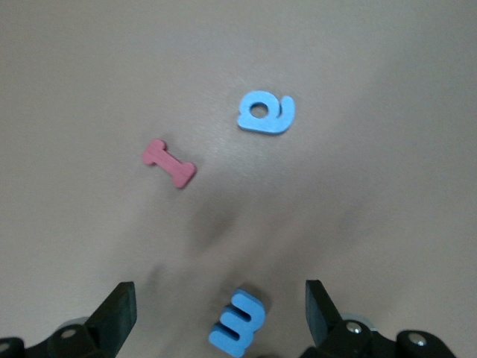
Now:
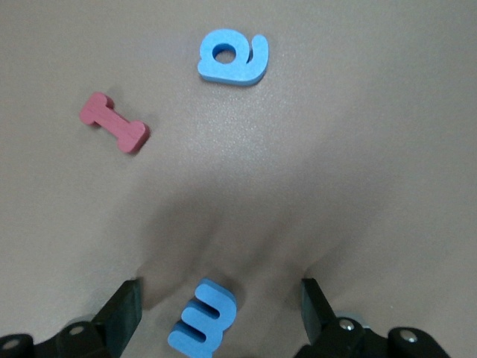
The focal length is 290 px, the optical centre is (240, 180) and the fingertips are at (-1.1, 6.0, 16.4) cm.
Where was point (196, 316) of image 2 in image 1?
[232, 319]
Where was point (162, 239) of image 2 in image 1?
[204, 256]
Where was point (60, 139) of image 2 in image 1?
[123, 175]
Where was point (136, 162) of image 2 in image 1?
[185, 194]
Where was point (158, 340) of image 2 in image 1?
[199, 339]
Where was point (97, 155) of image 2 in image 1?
[153, 188]
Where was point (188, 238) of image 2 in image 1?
[225, 255]
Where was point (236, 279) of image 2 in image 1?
[264, 289]
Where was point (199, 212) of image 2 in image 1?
[234, 235]
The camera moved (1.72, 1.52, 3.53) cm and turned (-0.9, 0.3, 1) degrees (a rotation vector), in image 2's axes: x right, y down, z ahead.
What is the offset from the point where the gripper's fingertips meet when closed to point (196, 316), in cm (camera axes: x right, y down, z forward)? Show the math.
In image 1: (232, 319)
Lens distortion: small
With the camera's turn undone = (232, 319) rotated by (0.9, -0.3, -1) degrees = (233, 314)
Disparity in x = 233 - 196 = 37 px
Pixels from centre = 233 - 240 = -7 px
Depth = (focal length · move right - pixels from centre · move ahead) / disparity = (290 · 1.72 - (-7) · 3.53) / 37 = (498.8 - (-24.71)) / 37 = 523.51 / 37 = 14.1 cm
Right of the camera = (x - centre x) · depth / focal length = (196 - 240) · 14.1 / 290 = -2.1 cm
Down from the camera = (y - centre y) · depth / focal length = (316 - 180) · 14.1 / 290 = 6.6 cm
Offset = (right, down, depth) - fingertips = (-2.1, 6.6, 14.1) - (-1.1, 6.0, 16.4) = (-1.0, 0.6, -2.3) cm
Would closing now pinch that exact spot? yes
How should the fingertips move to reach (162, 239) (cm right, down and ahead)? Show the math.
In image 1: (204, 256)
Lens distortion: small
With the camera's turn undone = (204, 256) rotated by (0.9, -0.3, -1) degrees = (204, 252)
Disparity in x = 204 - 162 = 42 px
Pixels from centre = 204 - 240 = -36 px
Depth = (focal length · move right - pixels from centre · move ahead) / disparity = (290 · 1.72 - (-36) · 3.53) / 42 = (498.8 - (-127.08)) / 42 = 625.88 / 42 = 14.9 cm
Right of the camera = (x - centre x) · depth / focal length = (162 - 240) · 14.9 / 290 = -4.0 cm
Down from the camera = (y - centre y) · depth / focal length = (239 - 180) · 14.9 / 290 = 3.0 cm
Offset = (right, down, depth) - fingertips = (-4.0, 3.0, 14.9) - (-1.1, 6.0, 16.4) = (-2.9, -3.0, -1.5) cm
Would closing now pinch that exact spot? no
